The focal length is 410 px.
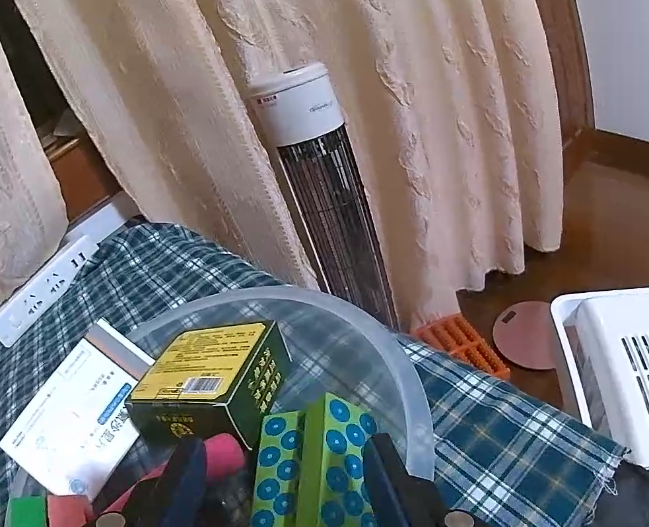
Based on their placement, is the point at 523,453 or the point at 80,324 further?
the point at 80,324

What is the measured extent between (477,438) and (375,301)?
0.633m

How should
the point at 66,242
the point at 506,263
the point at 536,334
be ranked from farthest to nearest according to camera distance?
the point at 506,263 > the point at 536,334 > the point at 66,242

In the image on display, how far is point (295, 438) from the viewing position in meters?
0.162

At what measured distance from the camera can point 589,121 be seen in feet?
5.971

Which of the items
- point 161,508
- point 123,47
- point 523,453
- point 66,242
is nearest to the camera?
point 161,508

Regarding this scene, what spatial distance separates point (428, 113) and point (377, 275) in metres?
0.406

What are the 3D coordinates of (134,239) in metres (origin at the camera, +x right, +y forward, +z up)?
(-0.243, 0.488, 0.039)

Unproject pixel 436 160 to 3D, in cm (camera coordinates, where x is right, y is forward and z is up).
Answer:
(26.1, 91.7, 24.8)

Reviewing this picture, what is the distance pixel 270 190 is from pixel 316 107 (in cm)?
13.5

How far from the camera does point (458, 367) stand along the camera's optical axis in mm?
187

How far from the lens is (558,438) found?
0.438 feet

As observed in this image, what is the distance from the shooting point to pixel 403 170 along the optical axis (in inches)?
31.26

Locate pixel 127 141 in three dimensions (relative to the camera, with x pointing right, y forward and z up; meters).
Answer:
(-0.279, 0.531, 0.190)

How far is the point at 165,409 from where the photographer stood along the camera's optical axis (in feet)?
0.548

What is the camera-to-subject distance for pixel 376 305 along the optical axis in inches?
30.86

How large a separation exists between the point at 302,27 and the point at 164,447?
2.425 feet

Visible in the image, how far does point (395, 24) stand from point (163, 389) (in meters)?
0.761

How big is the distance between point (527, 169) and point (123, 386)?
1238 millimetres

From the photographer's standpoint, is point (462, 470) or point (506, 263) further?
point (506, 263)

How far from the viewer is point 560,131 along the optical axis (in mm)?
1088

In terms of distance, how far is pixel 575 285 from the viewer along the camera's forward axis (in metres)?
1.185

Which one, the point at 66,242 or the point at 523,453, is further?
the point at 66,242
